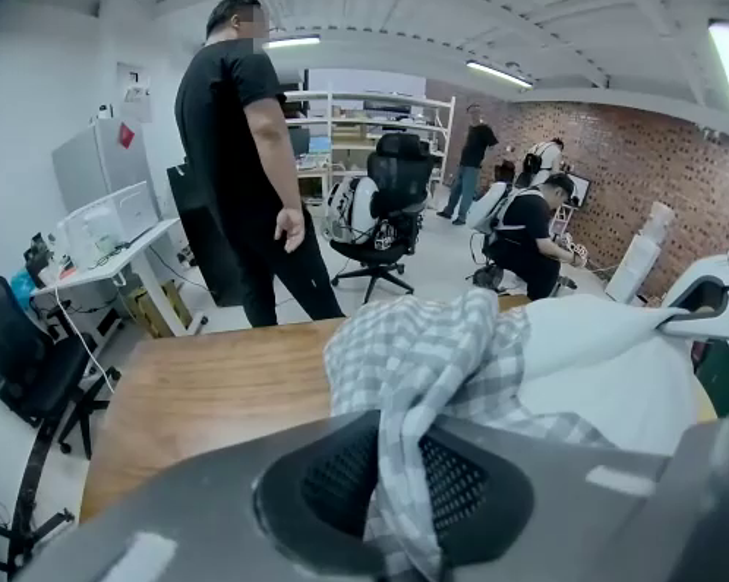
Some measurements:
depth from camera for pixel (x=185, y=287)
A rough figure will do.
It's 171 centimeters away.
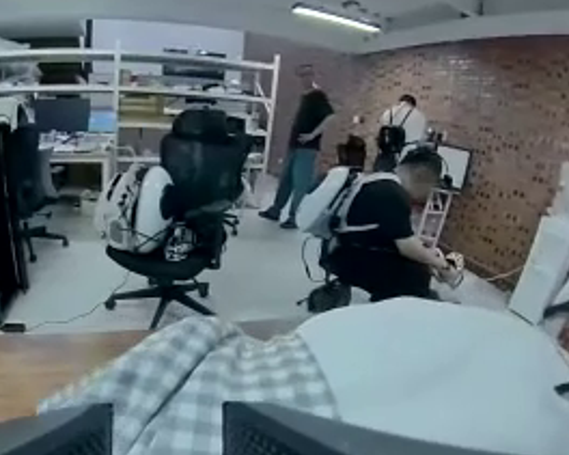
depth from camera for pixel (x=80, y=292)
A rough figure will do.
It's 158 centimeters away.
